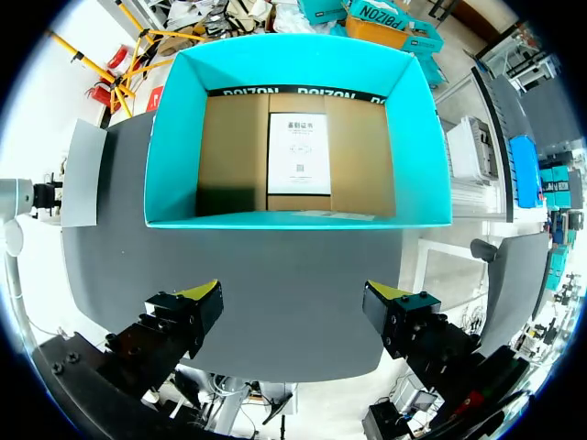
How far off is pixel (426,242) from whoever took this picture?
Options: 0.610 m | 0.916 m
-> 0.610 m
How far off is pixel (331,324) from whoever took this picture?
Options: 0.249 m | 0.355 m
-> 0.355 m
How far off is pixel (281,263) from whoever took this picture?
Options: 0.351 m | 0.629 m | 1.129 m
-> 0.351 m
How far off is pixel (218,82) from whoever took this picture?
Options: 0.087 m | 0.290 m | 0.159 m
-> 0.290 m
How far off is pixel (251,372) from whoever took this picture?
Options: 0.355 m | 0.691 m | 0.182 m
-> 0.355 m
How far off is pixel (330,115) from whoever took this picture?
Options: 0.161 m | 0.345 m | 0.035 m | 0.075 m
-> 0.345 m
